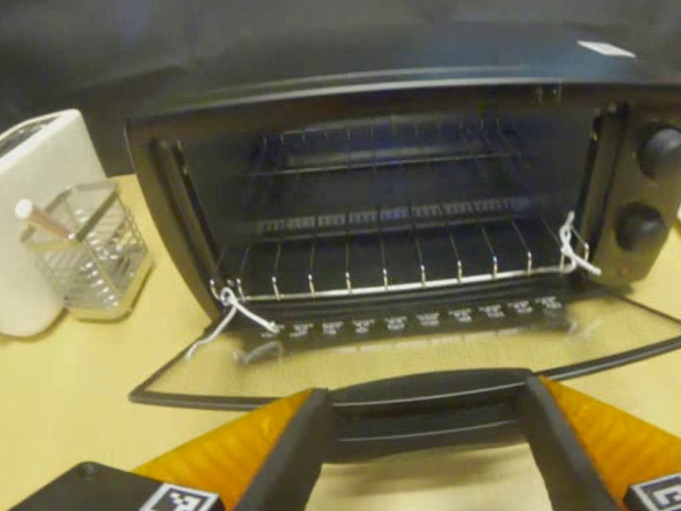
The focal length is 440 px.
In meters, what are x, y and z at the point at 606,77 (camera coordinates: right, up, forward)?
(0.138, 0.104, 0.175)

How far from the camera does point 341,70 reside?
0.216 meters

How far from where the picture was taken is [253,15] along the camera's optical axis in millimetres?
434

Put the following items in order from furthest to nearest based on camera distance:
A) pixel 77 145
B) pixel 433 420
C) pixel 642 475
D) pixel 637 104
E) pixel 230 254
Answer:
pixel 77 145 > pixel 230 254 > pixel 637 104 > pixel 433 420 > pixel 642 475

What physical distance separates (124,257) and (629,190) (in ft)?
1.337

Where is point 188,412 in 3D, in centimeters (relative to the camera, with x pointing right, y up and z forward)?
(-10.9, -12.5, 27.1)

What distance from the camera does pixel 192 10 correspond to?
42.5cm

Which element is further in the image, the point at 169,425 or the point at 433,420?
the point at 169,425

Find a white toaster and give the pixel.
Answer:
[3,241]

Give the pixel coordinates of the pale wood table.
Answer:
[10, 409]

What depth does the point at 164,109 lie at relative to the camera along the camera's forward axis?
20.0 cm

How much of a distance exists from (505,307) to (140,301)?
0.318 meters

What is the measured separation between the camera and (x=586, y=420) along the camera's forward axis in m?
0.104

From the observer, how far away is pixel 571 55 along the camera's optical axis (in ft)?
0.697

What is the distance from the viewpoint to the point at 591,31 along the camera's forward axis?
42.6cm

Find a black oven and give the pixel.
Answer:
(413, 207)

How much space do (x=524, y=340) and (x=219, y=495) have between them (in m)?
0.244

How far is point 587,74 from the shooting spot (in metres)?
0.180

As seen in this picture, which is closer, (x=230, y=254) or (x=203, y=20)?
(x=230, y=254)

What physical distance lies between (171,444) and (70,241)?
185mm
